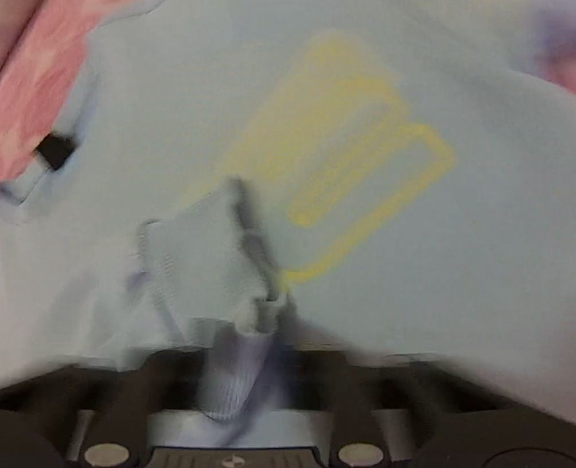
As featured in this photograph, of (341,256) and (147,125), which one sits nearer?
(341,256)

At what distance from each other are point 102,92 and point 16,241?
0.509 feet

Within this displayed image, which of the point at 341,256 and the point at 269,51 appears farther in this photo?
the point at 269,51

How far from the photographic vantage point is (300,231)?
0.165 meters

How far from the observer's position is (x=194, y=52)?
221mm

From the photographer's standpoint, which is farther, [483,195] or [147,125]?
[147,125]

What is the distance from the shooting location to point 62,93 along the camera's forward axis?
1.059 feet

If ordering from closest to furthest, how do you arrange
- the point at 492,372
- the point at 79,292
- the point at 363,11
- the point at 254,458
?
the point at 254,458
the point at 492,372
the point at 363,11
the point at 79,292

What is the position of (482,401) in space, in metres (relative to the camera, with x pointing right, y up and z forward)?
(0.040, -0.033, 0.076)

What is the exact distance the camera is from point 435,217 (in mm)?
138

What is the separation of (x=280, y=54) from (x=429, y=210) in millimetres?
101

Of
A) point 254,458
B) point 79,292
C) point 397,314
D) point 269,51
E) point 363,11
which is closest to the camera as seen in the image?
point 254,458

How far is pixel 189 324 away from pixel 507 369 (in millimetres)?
119

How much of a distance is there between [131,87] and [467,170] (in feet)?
0.683

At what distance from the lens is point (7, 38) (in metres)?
0.418

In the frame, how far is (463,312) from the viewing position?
0.128m

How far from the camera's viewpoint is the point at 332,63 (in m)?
0.169

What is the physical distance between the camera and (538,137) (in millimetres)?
118

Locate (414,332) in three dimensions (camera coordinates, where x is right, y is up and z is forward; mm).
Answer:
(43, -32, 136)

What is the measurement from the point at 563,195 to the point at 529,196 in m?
0.012

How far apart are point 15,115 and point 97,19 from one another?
0.153m

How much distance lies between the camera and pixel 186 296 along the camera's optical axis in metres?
0.169

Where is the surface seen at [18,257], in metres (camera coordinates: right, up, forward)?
(-0.223, -0.020, 0.307)
